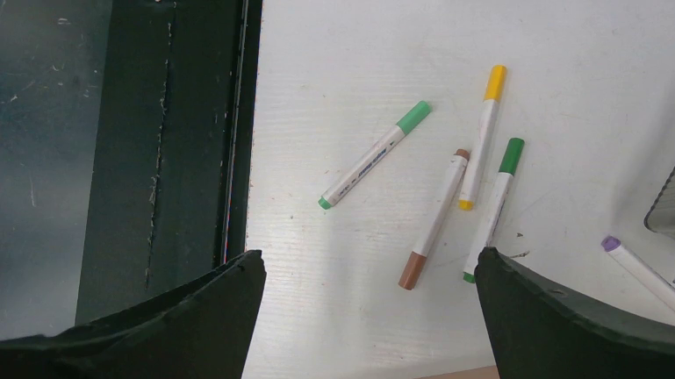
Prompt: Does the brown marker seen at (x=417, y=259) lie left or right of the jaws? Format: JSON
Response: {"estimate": "right"}

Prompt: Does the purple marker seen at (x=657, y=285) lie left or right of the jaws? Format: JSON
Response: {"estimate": "right"}

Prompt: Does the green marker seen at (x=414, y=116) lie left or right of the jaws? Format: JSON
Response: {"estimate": "right"}

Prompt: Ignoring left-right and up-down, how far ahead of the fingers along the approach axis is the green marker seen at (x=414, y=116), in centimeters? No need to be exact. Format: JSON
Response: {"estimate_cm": 18}

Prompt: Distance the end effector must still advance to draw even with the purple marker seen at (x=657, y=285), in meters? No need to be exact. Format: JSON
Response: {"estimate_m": 0.06}

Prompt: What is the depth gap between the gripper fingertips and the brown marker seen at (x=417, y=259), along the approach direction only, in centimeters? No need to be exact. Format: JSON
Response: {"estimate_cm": 9}

